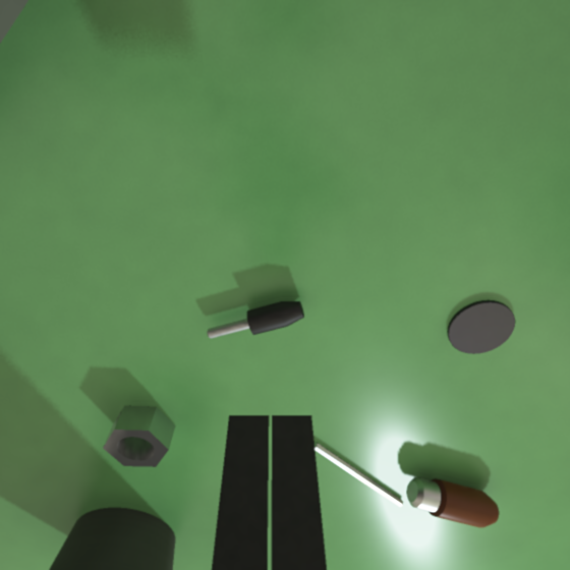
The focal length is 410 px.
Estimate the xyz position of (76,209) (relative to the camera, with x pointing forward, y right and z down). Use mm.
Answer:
(140, -71, -26)

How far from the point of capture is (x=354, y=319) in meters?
0.164

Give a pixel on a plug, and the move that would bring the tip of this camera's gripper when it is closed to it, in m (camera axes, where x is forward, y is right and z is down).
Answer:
(263, 319), offset (0.032, -0.004, -0.028)

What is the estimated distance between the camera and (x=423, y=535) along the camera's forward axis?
250 millimetres

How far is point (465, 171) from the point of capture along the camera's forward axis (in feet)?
0.437

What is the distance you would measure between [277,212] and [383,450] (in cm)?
13.7

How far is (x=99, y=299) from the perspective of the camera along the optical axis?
0.159m

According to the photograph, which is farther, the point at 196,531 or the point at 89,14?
the point at 196,531

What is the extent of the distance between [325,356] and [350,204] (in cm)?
6.8

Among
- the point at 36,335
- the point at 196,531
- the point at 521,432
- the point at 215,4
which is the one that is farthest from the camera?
the point at 196,531

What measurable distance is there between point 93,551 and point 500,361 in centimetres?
21.9

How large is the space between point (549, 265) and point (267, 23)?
0.415 feet

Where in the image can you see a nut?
(145, 428)

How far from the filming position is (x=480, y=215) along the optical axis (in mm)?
141

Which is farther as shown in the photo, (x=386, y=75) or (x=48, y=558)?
(x=48, y=558)

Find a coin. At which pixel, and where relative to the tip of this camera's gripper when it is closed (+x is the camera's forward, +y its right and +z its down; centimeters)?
[480,327], offset (4.3, 8.2, -2.4)

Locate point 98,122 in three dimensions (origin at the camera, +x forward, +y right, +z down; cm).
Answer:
(12.5, -5.7, -4.9)

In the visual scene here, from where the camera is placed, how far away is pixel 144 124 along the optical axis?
126 mm

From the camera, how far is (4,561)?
0.873 feet

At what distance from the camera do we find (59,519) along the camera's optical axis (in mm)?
240
